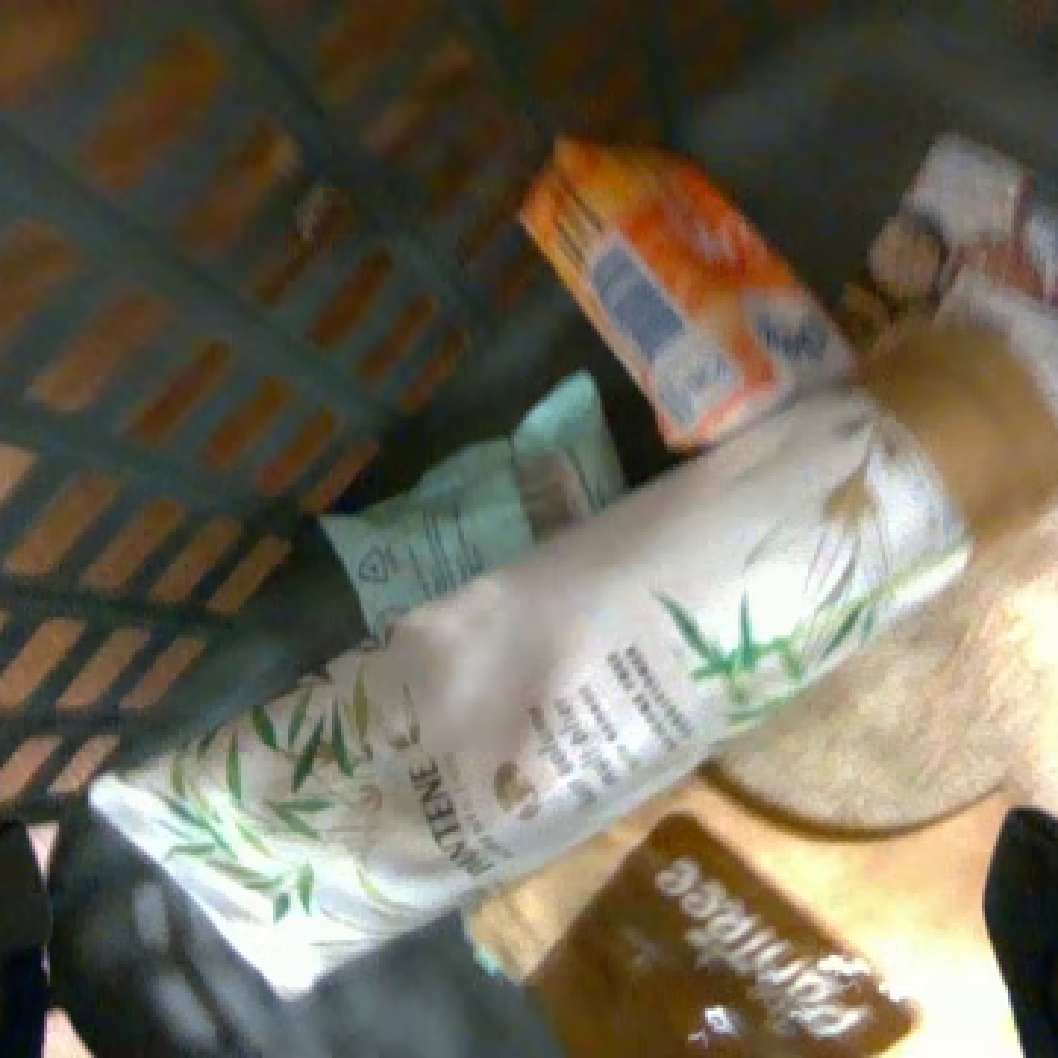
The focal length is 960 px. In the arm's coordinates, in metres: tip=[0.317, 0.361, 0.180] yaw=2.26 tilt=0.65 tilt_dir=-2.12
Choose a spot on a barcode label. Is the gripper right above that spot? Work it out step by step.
Barcode label: pixel (642, 310)
Spot straight below the gripper: (629, 779)
Offset right in the picture ~ 0.001 m
Offset up in the picture ~ 0.099 m
Picture right, in the arm's axes = (cos(yaw), sin(yaw)) = (cos(2.26), sin(2.26)) = (-0.636, 0.772)
Picture up, in the arm's axes = (-sin(yaw), cos(yaw)) = (-0.772, -0.636)
Move = offset right * picture right + offset up * picture up = 0.001 * (-0.636, 0.772) + 0.099 * (-0.772, -0.636) = (-0.077, -0.062) m
Target = tip + move = (0.317, 0.361) + (-0.077, -0.062) = (0.240, 0.299) m
Length of the move = sqrt((-0.077)**2 + (-0.062)**2) = 0.099 m
Lined up (within 0.02 m)? 0.099 >= 0.02, so no
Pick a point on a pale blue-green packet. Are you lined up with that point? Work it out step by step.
Pale blue-green packet: pixel (515, 486)
Spot straight below the gripper: (629, 779)
Offset right in the picture ~ -0.033 m
Offset up in the picture ~ 0.066 m
Picture right, in the arm's axes = (cos(yaw), sin(yaw)) = (cos(2.26), sin(2.26)) = (-0.636, 0.772)
Picture up, in the arm's axes = (-sin(yaw), cos(yaw)) = (-0.772, -0.636)
Move = offset right * picture right + offset up * picture up = -0.033 * (-0.636, 0.772) + 0.066 * (-0.772, -0.636) = (-0.030, -0.067) m
Target = tip + move = (0.317, 0.361) + (-0.030, -0.067) = (0.287, 0.294) m
Length of the move = sqrt((-0.030)**2 + (-0.067)**2) = 0.073 m
Lined up (within 0.02 m)? 0.073 >= 0.02, so no
